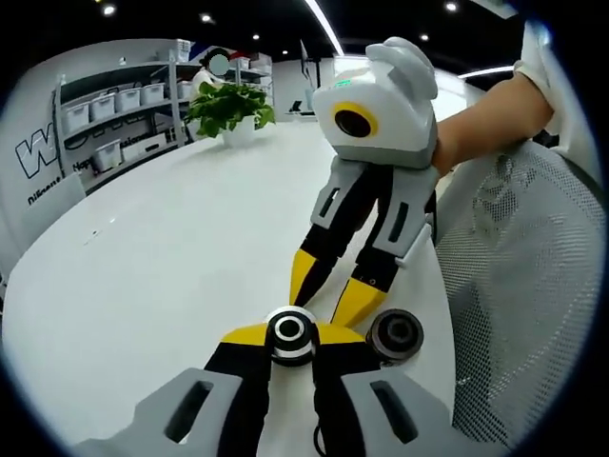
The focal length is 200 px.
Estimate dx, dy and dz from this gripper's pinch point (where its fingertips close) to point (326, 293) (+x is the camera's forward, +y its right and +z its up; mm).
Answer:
(55, 20, 4)

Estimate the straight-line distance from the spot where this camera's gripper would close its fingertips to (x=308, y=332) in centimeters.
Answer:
1.0

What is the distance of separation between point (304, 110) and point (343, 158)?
81.59 inches

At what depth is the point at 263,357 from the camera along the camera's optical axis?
7.2 cm

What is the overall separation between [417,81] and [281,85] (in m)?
6.088

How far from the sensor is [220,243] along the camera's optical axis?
0.758ft

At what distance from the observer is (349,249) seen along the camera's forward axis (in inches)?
8.57

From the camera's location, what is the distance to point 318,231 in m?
0.153

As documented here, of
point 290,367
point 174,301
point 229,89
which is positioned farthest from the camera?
point 229,89

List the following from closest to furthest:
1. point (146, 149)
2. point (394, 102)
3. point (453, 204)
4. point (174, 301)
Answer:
point (394, 102) < point (174, 301) < point (453, 204) < point (146, 149)

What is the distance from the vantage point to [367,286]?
0.375 ft

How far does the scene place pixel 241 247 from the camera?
0.738ft

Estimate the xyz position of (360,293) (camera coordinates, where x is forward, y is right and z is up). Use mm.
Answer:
(115, 37, -38)

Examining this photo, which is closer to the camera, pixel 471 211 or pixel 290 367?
pixel 290 367

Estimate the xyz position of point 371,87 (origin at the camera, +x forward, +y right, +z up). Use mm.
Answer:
(78, 36, 73)

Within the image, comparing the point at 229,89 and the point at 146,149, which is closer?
the point at 229,89

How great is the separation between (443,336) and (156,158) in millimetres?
1256

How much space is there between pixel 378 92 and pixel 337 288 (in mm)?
155

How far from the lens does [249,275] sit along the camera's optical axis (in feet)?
0.619

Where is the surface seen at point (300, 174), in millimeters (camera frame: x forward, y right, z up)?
(420, 0, 122)

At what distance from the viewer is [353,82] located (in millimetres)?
82

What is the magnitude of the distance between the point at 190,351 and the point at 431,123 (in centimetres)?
23.2

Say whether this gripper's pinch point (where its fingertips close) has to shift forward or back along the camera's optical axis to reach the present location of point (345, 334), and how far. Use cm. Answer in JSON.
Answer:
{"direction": "back", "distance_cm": 2.6}

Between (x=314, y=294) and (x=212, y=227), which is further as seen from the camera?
(x=212, y=227)

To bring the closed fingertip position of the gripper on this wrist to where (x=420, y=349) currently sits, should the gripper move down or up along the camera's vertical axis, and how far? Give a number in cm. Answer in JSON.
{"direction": "down", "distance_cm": 3.3}

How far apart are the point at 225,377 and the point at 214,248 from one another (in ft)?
0.620

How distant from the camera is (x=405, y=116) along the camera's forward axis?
0.083 metres
